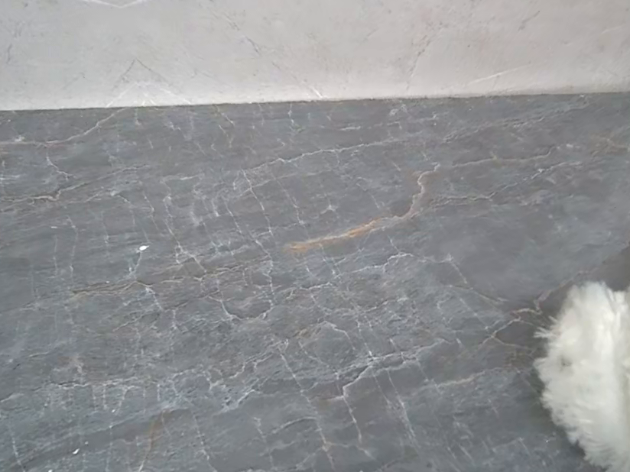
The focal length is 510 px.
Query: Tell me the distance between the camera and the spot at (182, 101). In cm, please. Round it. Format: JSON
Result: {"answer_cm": 46}
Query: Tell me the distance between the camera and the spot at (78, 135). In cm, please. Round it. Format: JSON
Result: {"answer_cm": 40}
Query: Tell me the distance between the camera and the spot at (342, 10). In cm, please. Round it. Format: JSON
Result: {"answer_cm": 42}
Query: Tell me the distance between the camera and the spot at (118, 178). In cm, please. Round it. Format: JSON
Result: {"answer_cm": 35}
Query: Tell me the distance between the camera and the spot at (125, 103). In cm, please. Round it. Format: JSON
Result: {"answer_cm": 46}
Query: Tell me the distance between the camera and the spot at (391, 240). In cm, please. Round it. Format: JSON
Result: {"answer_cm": 29}
